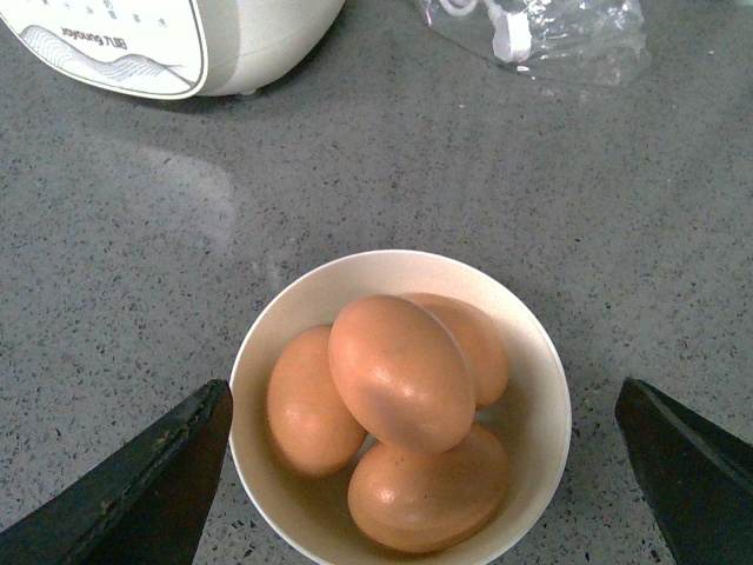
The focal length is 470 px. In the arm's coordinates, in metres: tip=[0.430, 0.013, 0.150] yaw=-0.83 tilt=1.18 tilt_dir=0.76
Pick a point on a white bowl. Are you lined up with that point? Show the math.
White bowl: at (532, 418)
Spot straight below the gripper: (406, 474)
Error right in the picture ~ 0.046 m
Error up in the picture ~ 0.023 m
Picture right, in the arm's axes = (cos(yaw), sin(yaw)) = (cos(-0.83), sin(-0.83)) = (0.675, -0.738)
Picture up, in the arm's axes = (-sin(yaw), cos(yaw)) = (0.738, 0.675)
Move = error right * picture right + error up * picture up = 0.046 * (0.675, -0.738) + 0.023 * (0.738, 0.675) = (0.048, -0.018) m
Target = tip + move = (0.430, 0.013) + (0.048, -0.018) = (0.478, -0.005) m
Length of the move = sqrt(0.048**2 + (-0.018)**2) = 0.051 m
Lined up (within 0.02 m)? 0.051 >= 0.02, so no
